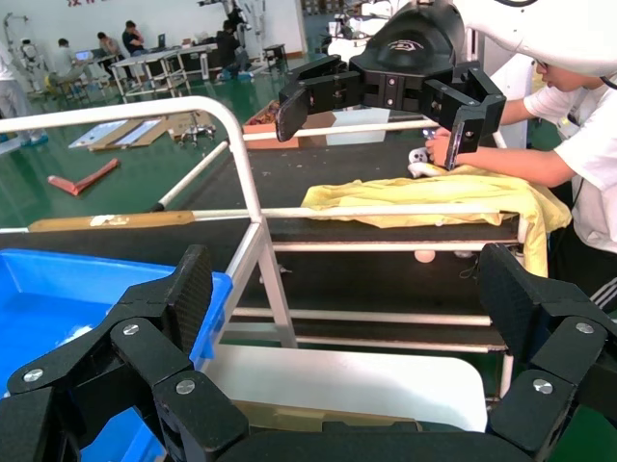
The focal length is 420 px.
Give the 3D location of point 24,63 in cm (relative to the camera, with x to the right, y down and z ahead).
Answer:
(-428.6, -254.4, 642.8)

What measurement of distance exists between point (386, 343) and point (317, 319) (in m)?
0.229

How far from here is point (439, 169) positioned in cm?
126.7

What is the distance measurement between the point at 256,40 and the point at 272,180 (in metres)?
5.958

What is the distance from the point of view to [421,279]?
144.3 centimetres

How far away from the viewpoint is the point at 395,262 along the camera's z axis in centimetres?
153.8

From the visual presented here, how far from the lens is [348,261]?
1558 millimetres

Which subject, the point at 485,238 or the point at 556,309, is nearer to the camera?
the point at 556,309

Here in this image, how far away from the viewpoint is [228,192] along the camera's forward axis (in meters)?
1.436

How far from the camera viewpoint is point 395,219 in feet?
3.572

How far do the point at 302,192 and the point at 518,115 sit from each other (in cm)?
84.9

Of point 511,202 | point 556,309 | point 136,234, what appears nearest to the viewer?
point 556,309

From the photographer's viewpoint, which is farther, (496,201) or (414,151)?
(414,151)

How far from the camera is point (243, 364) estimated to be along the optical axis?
2.427ft

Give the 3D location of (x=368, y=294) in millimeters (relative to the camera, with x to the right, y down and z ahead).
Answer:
(204, 213, 1405)

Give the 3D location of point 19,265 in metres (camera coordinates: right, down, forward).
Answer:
(-0.410, 0.049, 0.601)

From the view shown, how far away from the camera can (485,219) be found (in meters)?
1.059

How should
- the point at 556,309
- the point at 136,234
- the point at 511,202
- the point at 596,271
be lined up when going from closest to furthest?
the point at 556,309, the point at 136,234, the point at 511,202, the point at 596,271

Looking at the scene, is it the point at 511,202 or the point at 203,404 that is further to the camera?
the point at 511,202

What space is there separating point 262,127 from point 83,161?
3.715 meters

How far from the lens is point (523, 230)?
1025 millimetres

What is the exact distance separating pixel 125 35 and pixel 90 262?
6.994 m

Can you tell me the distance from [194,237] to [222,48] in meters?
6.467
